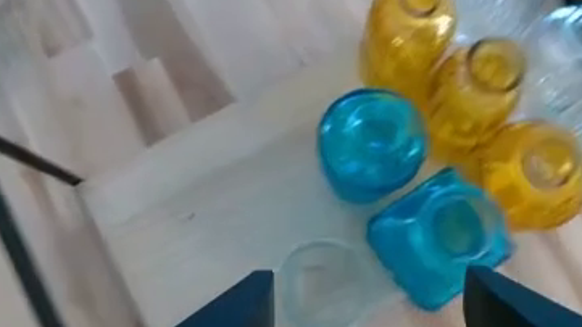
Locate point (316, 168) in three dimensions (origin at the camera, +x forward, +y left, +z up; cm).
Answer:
(40.9, -2.1, -0.4)

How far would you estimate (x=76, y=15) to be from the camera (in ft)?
1.640

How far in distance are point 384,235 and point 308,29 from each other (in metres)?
0.256

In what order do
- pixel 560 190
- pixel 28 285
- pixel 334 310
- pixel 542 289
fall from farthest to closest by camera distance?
1. pixel 542 289
2. pixel 334 310
3. pixel 560 190
4. pixel 28 285

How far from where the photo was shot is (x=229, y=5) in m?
0.500

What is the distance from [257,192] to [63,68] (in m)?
0.222

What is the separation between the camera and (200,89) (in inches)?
18.80

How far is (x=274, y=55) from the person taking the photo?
485 millimetres

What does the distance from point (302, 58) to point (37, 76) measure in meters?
0.236

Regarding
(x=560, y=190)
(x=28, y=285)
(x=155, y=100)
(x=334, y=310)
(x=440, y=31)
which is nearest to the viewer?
(x=28, y=285)

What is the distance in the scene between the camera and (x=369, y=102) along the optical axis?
322mm

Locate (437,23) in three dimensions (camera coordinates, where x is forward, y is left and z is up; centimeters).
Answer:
(33.8, -9.5, 9.0)

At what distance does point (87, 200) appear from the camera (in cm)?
40.6

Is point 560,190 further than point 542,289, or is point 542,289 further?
point 542,289

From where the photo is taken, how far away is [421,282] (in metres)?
0.285

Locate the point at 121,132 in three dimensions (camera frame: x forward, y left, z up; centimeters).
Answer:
(46.8, 14.7, 2.6)

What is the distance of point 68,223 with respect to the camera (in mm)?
447

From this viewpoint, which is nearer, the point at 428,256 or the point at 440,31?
the point at 428,256

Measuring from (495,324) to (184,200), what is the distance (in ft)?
1.115

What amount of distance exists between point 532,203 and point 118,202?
0.294 m

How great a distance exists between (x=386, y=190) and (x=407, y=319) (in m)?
0.147

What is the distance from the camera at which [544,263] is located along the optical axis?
43.0cm

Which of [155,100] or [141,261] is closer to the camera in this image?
[141,261]
